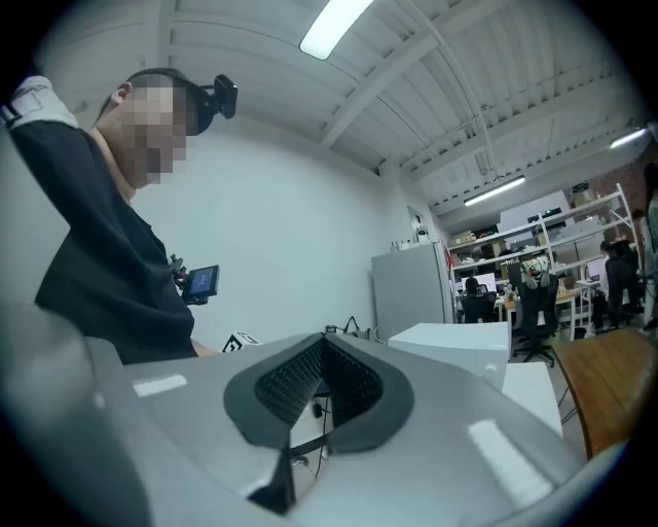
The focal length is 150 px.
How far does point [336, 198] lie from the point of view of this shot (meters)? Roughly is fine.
1.37 meters.
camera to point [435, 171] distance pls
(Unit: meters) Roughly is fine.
1.78 meters.
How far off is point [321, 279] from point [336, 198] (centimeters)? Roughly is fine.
77 centimeters.
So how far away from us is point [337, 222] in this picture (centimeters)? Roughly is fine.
131 centimeters.
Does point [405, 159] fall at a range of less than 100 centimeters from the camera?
No.
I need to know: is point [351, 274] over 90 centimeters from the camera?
Yes.
